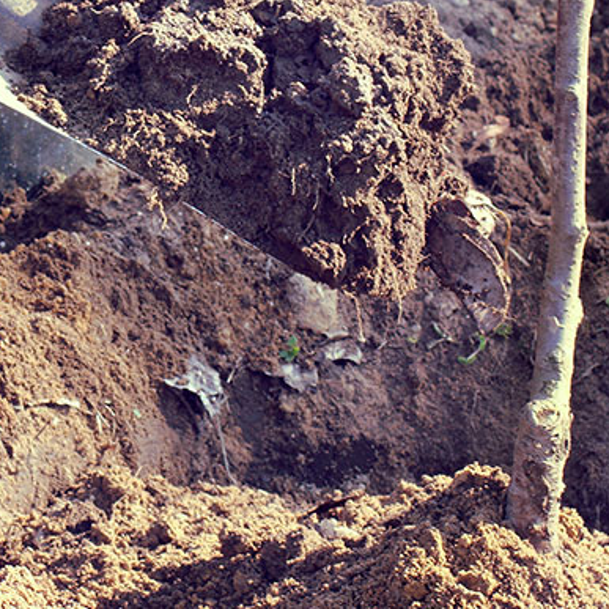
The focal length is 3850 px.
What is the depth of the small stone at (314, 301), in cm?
212.1
